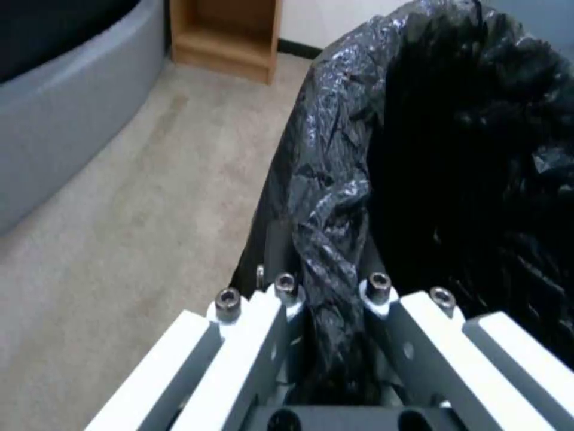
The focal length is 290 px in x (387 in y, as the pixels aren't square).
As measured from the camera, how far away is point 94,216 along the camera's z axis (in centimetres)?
63.7

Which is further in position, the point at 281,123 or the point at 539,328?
the point at 281,123

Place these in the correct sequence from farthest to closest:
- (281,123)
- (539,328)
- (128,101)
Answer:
(281,123) > (128,101) > (539,328)

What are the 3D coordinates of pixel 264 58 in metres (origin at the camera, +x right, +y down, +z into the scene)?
(-0.092, -0.463, 1.157)

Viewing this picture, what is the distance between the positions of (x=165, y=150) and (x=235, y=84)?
423 millimetres

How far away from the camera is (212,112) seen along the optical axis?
0.984 meters

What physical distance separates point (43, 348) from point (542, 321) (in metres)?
0.633

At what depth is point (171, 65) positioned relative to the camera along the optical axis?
113.1cm

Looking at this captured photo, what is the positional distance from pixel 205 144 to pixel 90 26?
1.143 ft

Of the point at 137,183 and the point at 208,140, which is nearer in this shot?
the point at 137,183

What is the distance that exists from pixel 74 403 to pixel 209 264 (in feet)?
0.908

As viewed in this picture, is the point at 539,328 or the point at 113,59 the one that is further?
the point at 113,59

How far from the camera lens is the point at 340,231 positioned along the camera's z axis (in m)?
0.100

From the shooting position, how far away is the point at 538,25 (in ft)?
3.708

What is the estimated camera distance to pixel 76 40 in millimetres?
678

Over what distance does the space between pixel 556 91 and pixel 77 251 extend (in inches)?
28.19

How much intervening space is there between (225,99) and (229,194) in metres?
0.405

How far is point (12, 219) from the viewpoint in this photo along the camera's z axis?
22.71 inches

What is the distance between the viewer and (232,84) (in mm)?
1129

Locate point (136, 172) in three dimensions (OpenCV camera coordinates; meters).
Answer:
(-0.387, -0.082, 0.744)

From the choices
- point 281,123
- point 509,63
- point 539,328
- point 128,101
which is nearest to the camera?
point 509,63

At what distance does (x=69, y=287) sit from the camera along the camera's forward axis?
1.742 feet

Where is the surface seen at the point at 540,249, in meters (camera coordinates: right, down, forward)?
(0.170, 0.018, 0.196)
